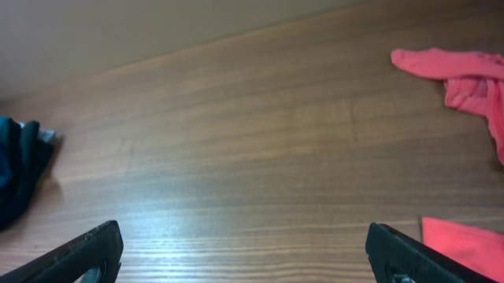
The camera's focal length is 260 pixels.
Query: Tell me the horizontal and vertical moves to align the end effector with the red garment @ (471, 244).
Result: right by 9.8 in and down by 6.1 in
Query: Distance from the jaw tips to the red garment @ (471, 244) along the approach axis?
Result: 5.6 in
